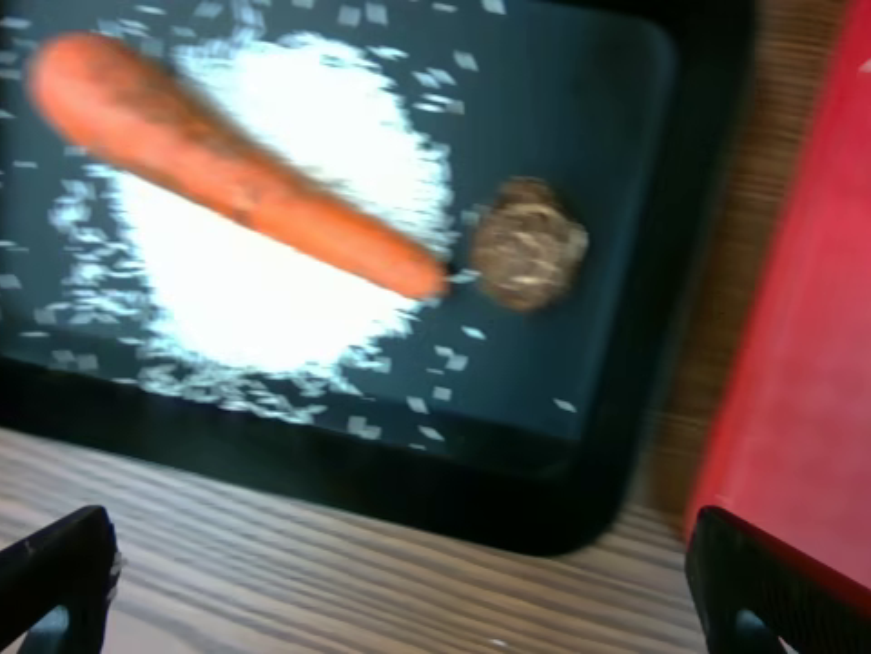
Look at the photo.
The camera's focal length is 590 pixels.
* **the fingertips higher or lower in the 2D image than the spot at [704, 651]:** higher
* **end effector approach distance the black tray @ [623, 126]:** 13.8 centimetres
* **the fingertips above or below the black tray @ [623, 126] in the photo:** below
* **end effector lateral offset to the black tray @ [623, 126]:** 7.4 centimetres right
